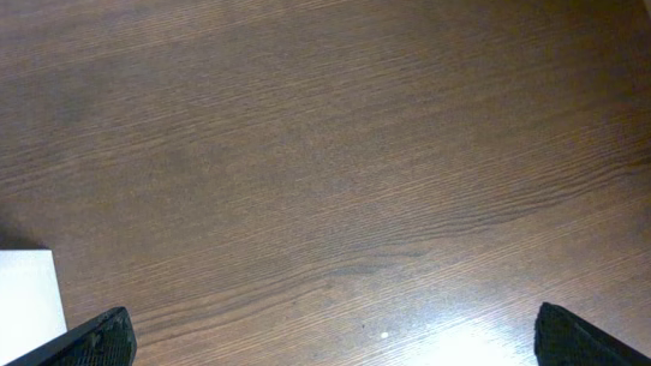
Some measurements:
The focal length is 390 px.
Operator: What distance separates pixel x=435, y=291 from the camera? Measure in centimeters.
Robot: 38.0 centimeters
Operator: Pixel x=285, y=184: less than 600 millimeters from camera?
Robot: yes
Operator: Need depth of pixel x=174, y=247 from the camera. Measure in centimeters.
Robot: 35.0 centimeters
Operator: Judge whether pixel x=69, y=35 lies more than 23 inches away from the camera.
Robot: no
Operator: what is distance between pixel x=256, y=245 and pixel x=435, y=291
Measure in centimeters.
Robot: 17.9 centimeters
